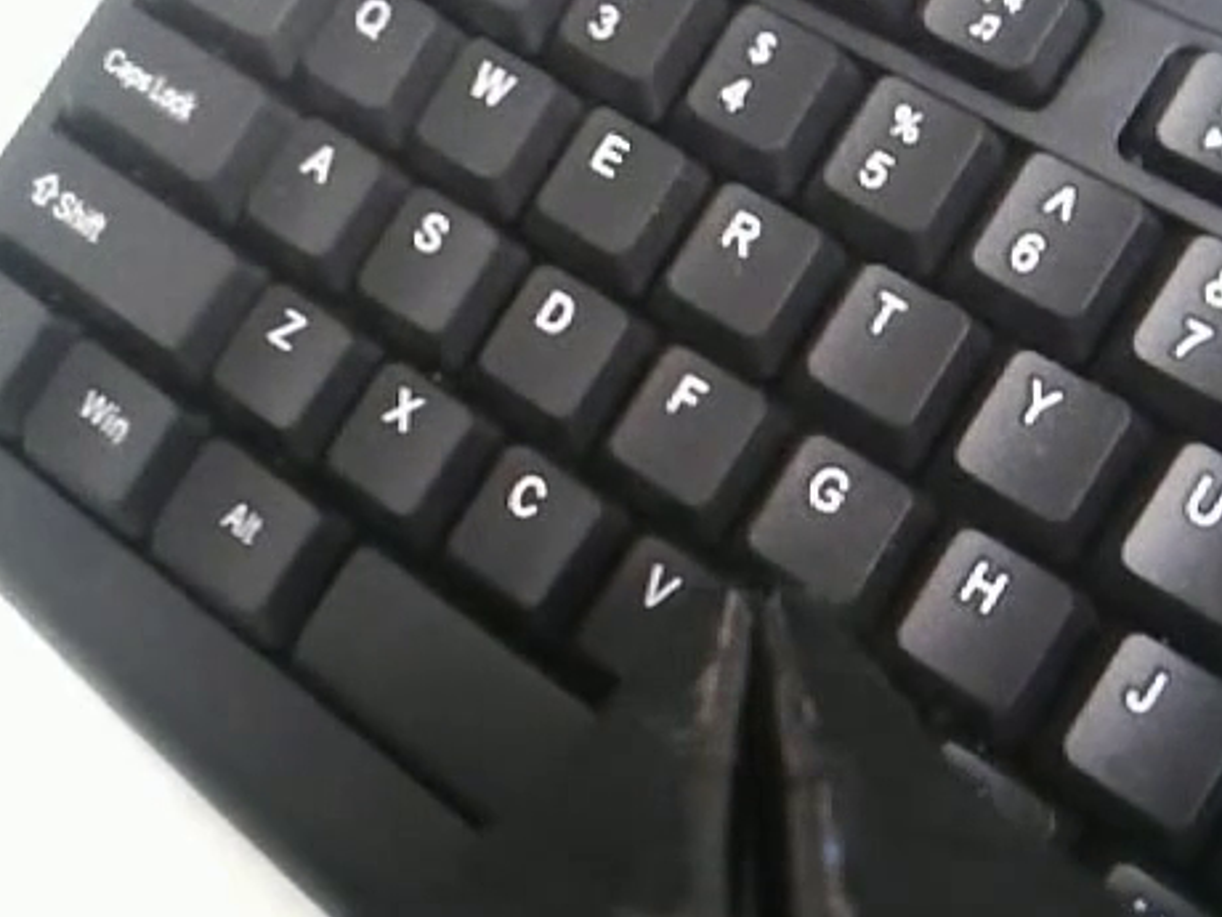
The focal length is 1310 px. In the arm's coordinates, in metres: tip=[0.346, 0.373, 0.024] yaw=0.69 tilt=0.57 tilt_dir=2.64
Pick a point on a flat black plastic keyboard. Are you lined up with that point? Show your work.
Flat black plastic keyboard: pixel (689, 397)
Going straight down, the gripper lands at: (787, 735)
Offset right in the picture ≈ -0.011 m
Offset up in the picture ≈ 0.037 m
Picture right, in the arm's axes = (cos(yaw), sin(yaw)) = (cos(0.69), sin(0.69)) = (0.771, 0.637)
Picture up, in the arm's axes = (-sin(yaw), cos(yaw)) = (-0.637, 0.771)
Move = offset right × picture right + offset up × picture up = -0.011 × (0.771, 0.637) + 0.037 × (-0.637, 0.771) = (-0.032, 0.022) m
New position = tip + move = (0.346, 0.373) + (-0.032, 0.022) = (0.314, 0.395) m
Distance to move = √((-0.032)² + 0.022²) = 0.039 m
Lined up (within 0.02 m)? 0.039 ≥ 0.02, so no
